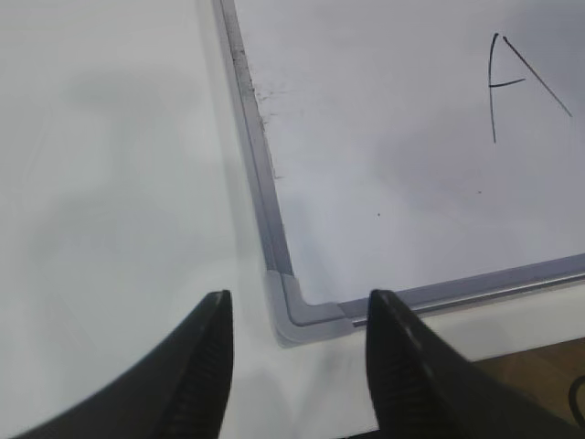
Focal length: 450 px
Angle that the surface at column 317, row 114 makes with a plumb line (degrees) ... 89°
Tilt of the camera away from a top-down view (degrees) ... 21°
